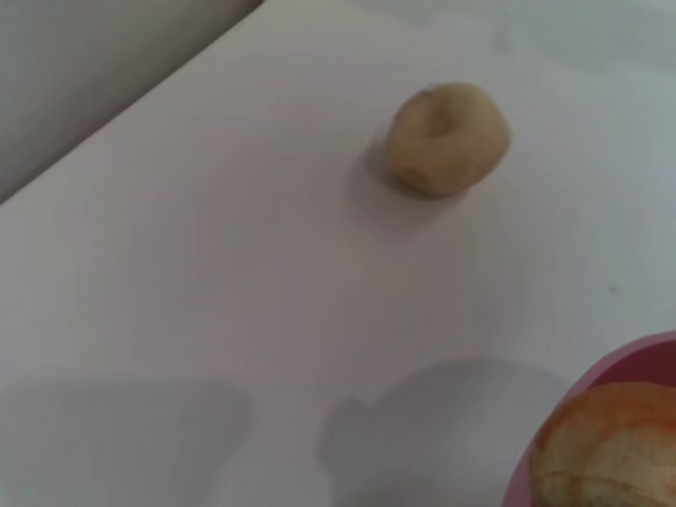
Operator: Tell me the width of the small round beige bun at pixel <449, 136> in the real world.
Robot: Around 59 millimetres, I'd say.
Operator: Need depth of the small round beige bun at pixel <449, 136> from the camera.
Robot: 310 millimetres or so.
